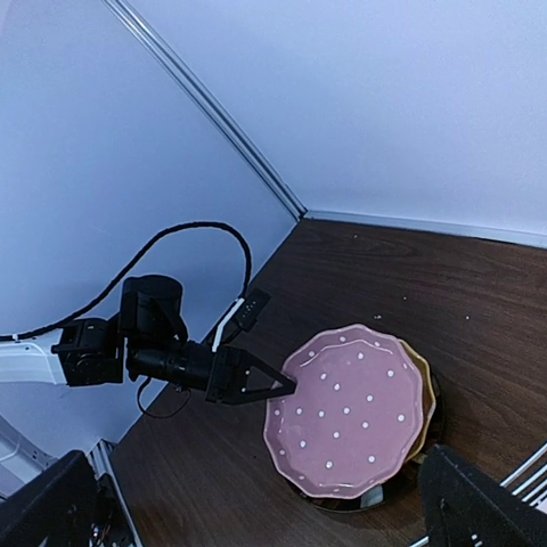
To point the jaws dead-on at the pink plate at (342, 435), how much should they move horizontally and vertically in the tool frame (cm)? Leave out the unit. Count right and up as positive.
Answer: (9.4, -23.1)
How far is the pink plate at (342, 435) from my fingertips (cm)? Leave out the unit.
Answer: 33.3
